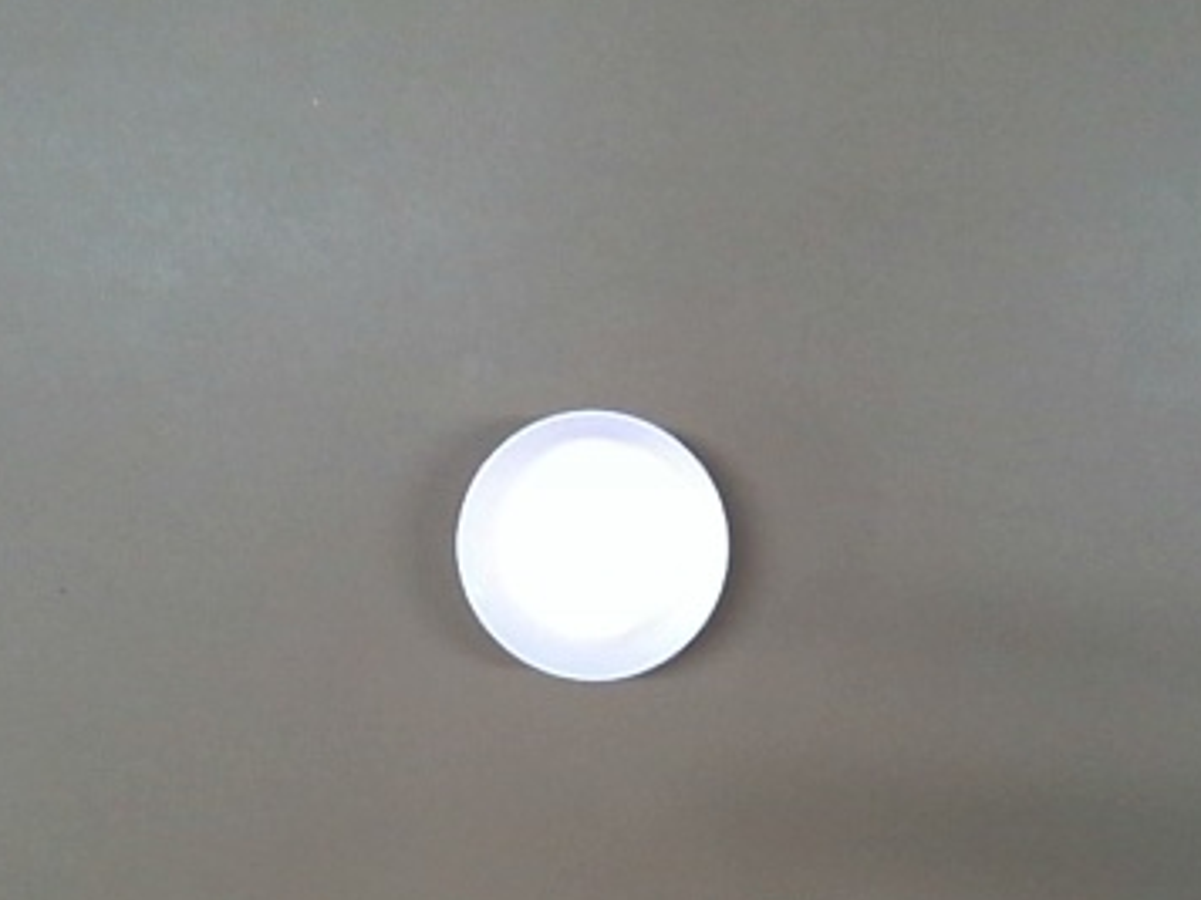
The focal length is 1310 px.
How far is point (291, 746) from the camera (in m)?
0.637
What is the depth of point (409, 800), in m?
0.640
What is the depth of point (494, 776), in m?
0.638
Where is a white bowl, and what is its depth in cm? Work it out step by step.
Position in the image: (588, 524)
Opposite edges: (457, 546), (727, 546)
Apparent size = 727 - 457 = 270 px
Physical size ≈ 12.2 cm
Depth = focal length · physical size / apparent size = 1310 · 12.2 / 270 = 59.2 cm
